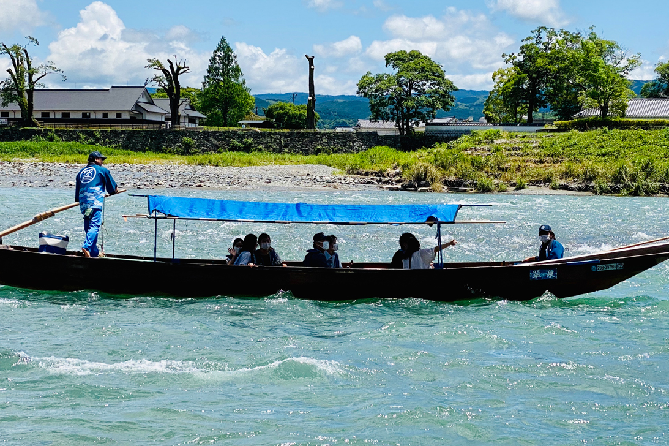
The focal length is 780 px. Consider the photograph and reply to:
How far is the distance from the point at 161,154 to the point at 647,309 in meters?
53.1

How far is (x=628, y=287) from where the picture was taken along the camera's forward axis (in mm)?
16257

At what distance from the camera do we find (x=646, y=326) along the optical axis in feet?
41.3

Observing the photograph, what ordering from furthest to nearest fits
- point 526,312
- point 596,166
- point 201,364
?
point 596,166 → point 526,312 → point 201,364

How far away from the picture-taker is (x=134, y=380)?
9543 mm

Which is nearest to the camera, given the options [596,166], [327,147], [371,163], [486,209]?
[486,209]

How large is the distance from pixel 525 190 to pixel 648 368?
30432 mm

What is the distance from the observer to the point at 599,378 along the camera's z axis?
9.80m

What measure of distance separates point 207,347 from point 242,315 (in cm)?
181

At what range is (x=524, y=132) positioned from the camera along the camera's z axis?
60834mm

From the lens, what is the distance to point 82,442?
7737mm

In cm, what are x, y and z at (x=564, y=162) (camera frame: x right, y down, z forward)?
(1340, -355, 4512)

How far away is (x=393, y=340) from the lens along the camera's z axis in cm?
1149

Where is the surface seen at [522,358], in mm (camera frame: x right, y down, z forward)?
(2570, 1845, 10618)

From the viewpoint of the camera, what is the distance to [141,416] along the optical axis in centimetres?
839

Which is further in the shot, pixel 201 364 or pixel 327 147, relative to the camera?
pixel 327 147

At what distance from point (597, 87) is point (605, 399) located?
204ft

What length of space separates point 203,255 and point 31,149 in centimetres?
4539

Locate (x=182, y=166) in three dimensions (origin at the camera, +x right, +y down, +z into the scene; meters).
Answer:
(-10.06, -3.74, 51.52)

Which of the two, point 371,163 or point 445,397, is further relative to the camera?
point 371,163

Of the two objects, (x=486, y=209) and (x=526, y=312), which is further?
(x=486, y=209)

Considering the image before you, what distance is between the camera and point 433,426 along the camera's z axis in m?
8.26

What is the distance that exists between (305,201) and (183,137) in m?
34.4
